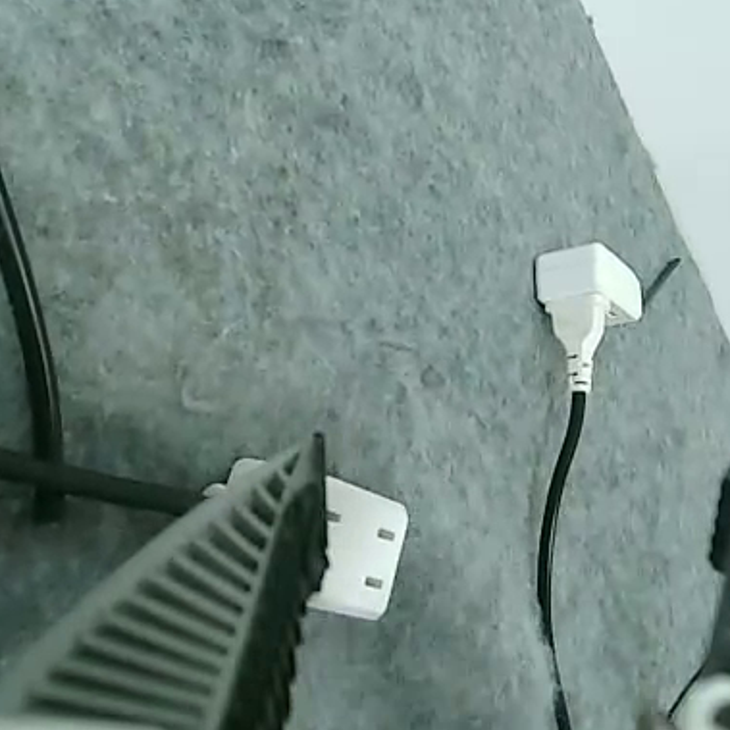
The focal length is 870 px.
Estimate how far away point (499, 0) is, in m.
0.363
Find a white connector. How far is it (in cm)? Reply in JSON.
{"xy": [588, 287], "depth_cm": 33.8}
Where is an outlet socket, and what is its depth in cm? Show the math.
Pixel: (353, 551)
Endpoints: (350, 615), (368, 491)
Size in pixels = √((368 − 350)² + (615 − 491)²) = 125 px
Actual size ≈ 2.9 cm
Distance = focal length × actual size ÷ size in pixels = 870 × 2.9 ÷ 125 = 20.2 cm
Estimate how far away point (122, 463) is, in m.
0.181
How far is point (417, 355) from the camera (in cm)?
27.5
